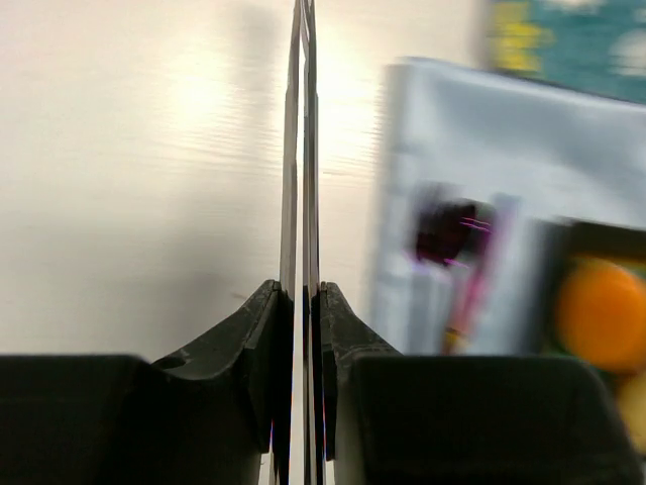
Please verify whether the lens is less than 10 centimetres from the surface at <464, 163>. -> No.
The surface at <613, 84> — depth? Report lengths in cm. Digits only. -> 28.6
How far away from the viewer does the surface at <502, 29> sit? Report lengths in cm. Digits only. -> 26.0
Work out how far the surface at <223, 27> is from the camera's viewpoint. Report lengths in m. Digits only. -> 0.226
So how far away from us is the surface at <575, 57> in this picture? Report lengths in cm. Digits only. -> 27.5
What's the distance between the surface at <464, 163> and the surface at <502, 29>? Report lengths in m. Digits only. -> 0.090
